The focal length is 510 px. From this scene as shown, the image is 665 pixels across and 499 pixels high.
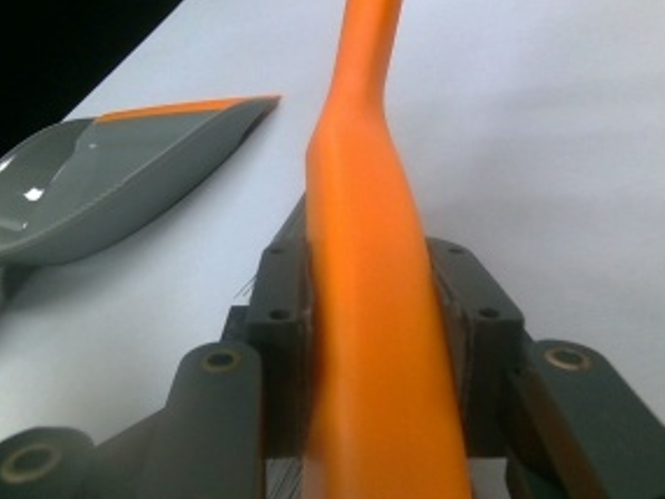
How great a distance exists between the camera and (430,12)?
26.2 centimetres

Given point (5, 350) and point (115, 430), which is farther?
point (5, 350)

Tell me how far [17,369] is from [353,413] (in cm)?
19.8

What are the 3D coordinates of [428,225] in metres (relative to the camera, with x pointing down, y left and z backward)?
(-0.008, -0.031, -0.165)

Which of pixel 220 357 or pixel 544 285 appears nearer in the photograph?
pixel 220 357

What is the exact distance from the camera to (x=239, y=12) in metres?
0.405

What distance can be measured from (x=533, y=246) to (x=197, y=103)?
232 millimetres

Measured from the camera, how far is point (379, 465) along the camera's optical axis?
6.7cm

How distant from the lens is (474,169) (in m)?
0.172

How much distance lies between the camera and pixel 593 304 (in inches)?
4.88

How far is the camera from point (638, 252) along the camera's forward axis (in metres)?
0.128

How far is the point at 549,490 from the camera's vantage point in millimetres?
63

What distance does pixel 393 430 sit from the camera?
0.229ft

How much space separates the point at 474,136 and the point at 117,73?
1.240 feet

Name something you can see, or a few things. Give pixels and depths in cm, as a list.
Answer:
- orange brush [372, 276]: 8.5 cm

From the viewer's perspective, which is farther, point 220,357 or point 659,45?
point 659,45

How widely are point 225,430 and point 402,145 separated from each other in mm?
159

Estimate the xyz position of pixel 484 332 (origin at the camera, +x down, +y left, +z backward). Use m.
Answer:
(0.012, -0.022, -0.074)
